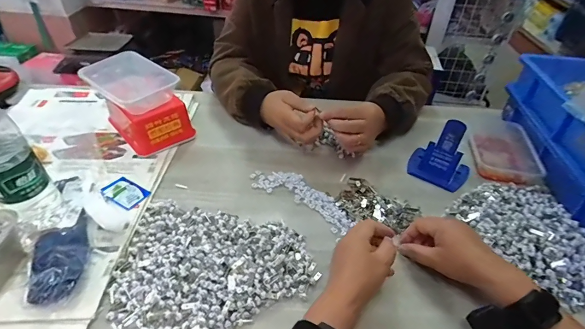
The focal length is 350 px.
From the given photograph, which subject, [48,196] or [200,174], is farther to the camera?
[200,174]

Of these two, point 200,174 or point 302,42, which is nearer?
point 200,174

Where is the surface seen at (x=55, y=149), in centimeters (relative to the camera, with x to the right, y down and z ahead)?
(-42.5, -2.7, 62.0)

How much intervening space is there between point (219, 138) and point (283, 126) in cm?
14.5

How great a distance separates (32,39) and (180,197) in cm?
194.7

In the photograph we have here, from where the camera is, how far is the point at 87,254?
0.452 metres

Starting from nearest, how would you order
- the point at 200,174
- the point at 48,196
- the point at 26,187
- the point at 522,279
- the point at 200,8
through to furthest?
the point at 522,279 < the point at 26,187 < the point at 48,196 < the point at 200,174 < the point at 200,8

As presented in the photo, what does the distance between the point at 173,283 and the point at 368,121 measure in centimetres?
37.7

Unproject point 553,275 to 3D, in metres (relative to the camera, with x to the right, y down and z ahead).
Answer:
(0.342, 0.146, 0.453)

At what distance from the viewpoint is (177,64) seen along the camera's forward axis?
2018mm

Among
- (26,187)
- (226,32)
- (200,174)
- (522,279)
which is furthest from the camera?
(226,32)

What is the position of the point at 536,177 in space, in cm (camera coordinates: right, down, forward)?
(40.1, 2.2, 56.8)

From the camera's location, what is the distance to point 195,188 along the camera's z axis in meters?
0.572

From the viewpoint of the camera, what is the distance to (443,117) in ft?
2.403

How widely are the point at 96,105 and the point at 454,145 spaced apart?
0.715m

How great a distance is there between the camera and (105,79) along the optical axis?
2.022 ft

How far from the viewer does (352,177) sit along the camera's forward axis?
1.988ft

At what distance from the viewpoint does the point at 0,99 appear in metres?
0.708

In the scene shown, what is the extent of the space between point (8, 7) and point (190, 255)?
6.717 ft

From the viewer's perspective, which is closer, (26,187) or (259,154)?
(26,187)

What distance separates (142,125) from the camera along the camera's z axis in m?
0.587

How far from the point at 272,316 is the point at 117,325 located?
179 millimetres

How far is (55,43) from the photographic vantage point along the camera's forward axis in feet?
6.095
